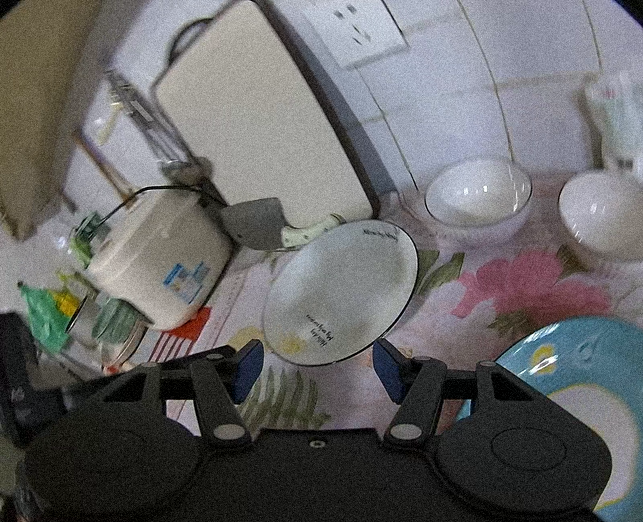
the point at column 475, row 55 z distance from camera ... 22.4 centimeters.
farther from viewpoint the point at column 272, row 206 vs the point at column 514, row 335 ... The point at column 272, row 206.
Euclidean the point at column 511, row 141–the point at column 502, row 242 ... 14.0 centimeters.
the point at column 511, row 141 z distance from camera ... 29.0 centimeters.
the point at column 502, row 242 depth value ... 28.0 centimeters.
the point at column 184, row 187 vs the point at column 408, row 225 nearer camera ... The point at column 408, row 225.
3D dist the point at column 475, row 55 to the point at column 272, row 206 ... 37.6 centimeters.
